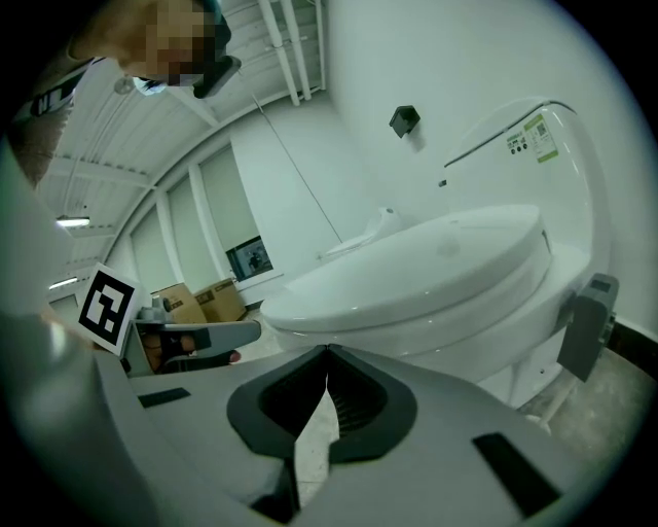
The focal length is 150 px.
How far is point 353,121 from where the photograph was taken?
139.1 cm

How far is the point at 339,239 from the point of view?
6.158 feet

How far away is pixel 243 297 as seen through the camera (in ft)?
6.73

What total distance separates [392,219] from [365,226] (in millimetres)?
817

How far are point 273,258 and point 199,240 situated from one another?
4.400 feet

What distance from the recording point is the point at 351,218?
183.0cm

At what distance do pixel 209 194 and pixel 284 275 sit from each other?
70.62 inches

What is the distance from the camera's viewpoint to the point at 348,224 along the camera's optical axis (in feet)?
6.05

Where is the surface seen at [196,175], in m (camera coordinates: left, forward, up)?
(2.121, 1.814, 1.429)

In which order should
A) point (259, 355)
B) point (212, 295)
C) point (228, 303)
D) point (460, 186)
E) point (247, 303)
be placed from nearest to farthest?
point (460, 186), point (259, 355), point (212, 295), point (228, 303), point (247, 303)

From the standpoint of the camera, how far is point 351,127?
151.0 cm

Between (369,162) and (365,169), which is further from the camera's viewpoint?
(365,169)

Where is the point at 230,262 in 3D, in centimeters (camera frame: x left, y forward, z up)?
(149.0, 210.6, 2.8)

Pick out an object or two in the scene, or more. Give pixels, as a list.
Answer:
- lid (432,262)

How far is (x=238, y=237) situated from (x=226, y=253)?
328mm

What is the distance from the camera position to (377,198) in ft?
5.73

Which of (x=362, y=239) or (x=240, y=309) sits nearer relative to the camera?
(x=362, y=239)

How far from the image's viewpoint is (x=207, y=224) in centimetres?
189.4
